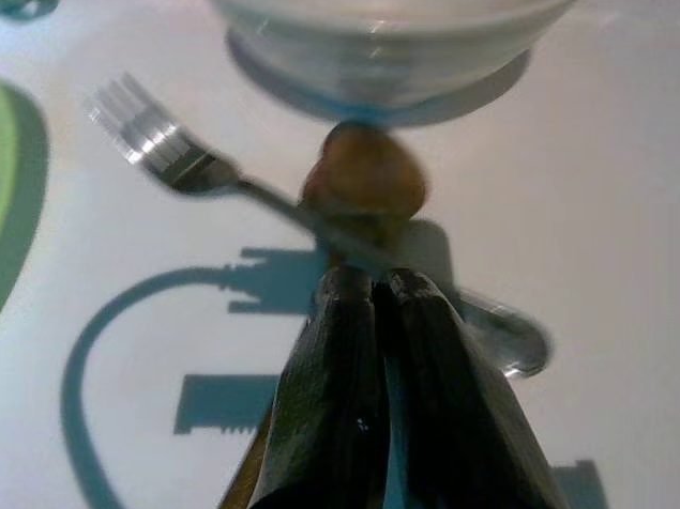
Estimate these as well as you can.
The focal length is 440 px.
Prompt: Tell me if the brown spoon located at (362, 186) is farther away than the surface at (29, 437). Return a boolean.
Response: true

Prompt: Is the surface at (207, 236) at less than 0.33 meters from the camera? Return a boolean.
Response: true

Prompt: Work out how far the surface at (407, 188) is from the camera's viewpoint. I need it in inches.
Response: About 6.4 inches from the camera.

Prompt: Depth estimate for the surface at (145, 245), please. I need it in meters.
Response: Roughly 0.153 meters.

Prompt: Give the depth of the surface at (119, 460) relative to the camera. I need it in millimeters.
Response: The camera is 117 millimeters from the surface at (119, 460).

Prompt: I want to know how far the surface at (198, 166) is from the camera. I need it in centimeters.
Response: It's about 17.3 centimeters away.

